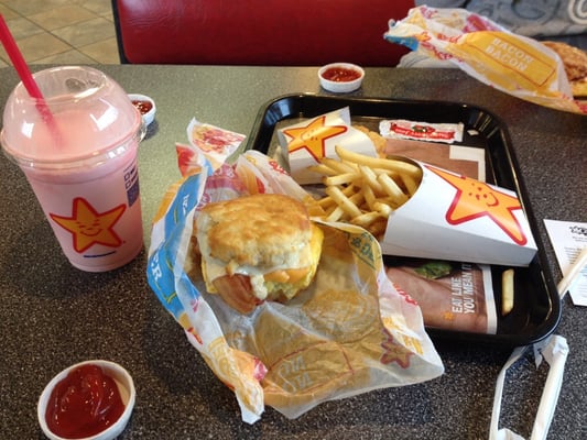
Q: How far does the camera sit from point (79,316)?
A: 670 mm
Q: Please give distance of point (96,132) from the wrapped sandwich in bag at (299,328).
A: 228 mm
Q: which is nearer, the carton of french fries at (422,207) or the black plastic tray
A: the carton of french fries
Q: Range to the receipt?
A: 725 mm
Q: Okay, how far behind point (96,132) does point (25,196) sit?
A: 180 mm
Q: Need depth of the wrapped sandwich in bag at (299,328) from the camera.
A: 644 mm
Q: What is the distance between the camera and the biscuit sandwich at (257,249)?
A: 636 mm
